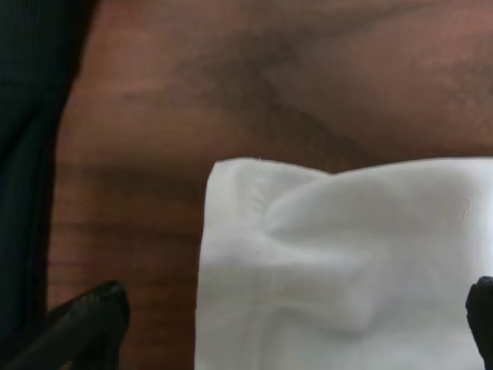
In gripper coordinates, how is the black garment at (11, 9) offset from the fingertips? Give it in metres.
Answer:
Move the gripper 0.091 metres to the left, 0.068 metres up and 0.053 metres forward.
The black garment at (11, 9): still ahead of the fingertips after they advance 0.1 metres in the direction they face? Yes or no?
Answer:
no
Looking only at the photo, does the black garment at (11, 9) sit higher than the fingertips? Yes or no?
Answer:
Yes.
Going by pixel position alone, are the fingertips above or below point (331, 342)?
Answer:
The fingertips appear above point (331, 342) in the image.
